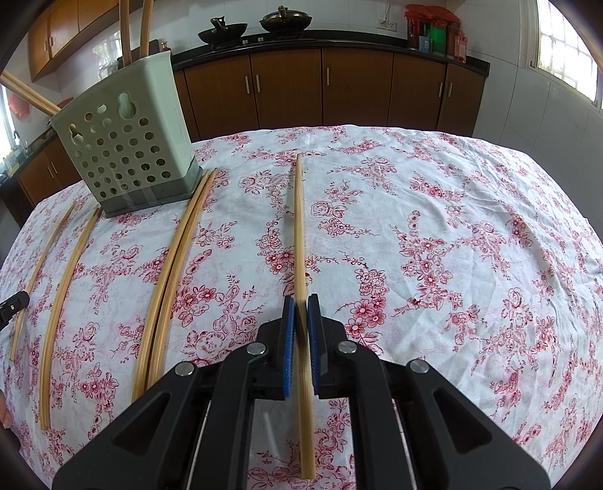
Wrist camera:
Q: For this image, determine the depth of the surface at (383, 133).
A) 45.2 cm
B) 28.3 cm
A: B) 28.3 cm
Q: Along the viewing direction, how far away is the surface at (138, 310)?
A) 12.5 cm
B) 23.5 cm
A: A) 12.5 cm
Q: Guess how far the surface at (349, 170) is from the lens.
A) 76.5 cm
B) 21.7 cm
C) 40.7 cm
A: B) 21.7 cm
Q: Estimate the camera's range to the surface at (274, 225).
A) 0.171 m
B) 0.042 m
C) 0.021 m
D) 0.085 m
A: A) 0.171 m
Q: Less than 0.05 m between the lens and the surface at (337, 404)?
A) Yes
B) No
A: B) No
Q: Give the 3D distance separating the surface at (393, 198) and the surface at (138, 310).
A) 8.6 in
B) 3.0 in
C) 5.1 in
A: A) 8.6 in
